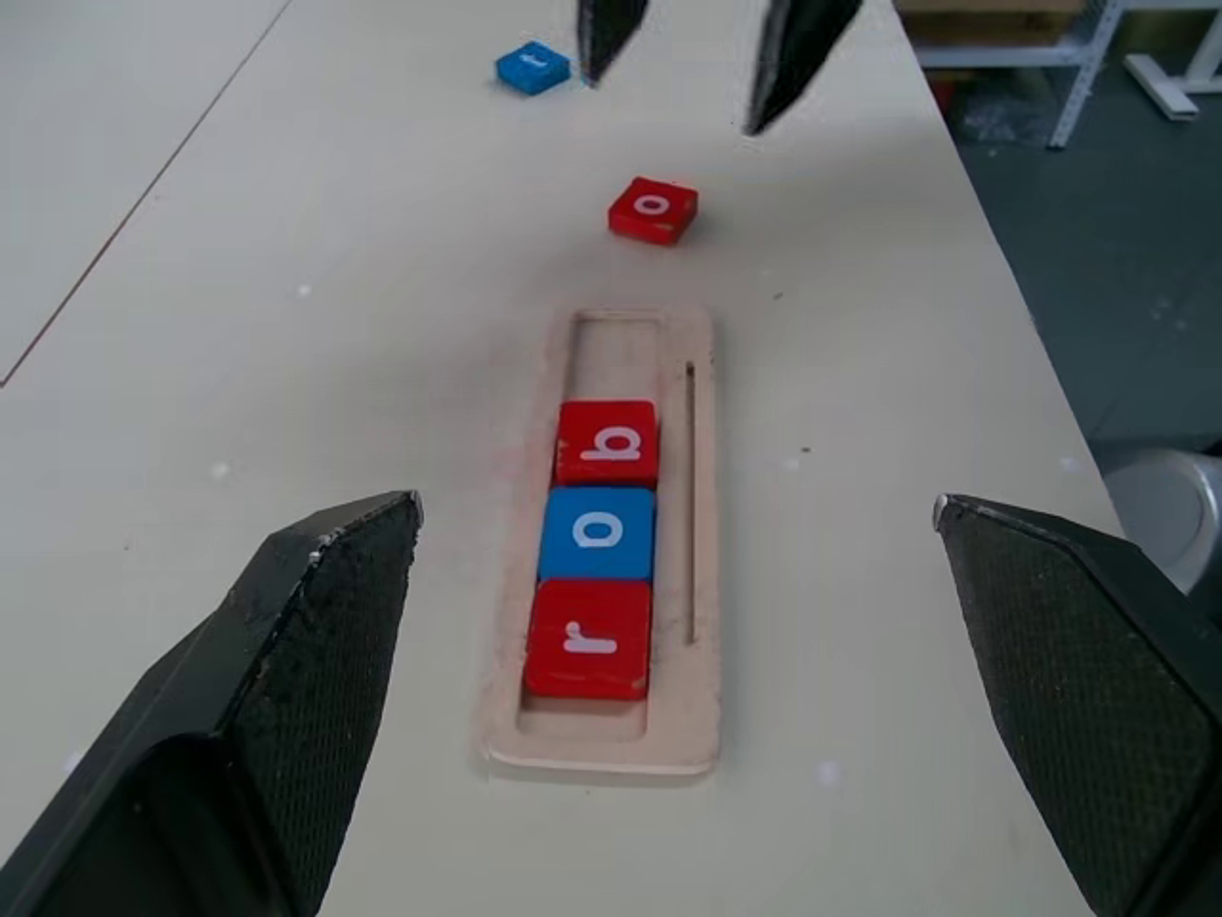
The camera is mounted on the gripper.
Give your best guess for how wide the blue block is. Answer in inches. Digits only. 1.3
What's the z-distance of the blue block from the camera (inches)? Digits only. 15.0
